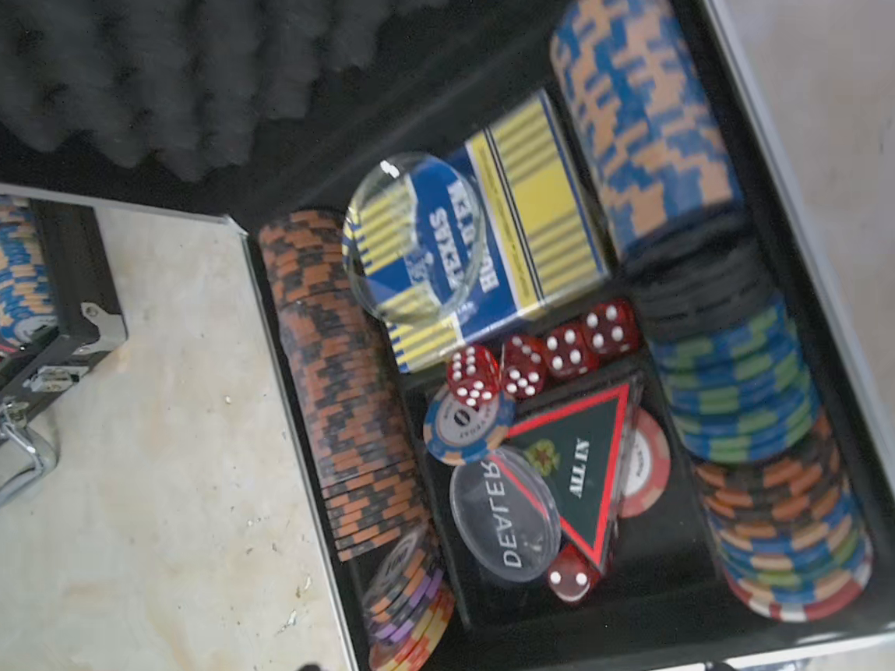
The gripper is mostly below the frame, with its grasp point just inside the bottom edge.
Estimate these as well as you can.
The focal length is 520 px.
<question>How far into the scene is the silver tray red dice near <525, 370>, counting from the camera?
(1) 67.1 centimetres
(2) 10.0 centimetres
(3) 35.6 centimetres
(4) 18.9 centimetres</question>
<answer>4</answer>
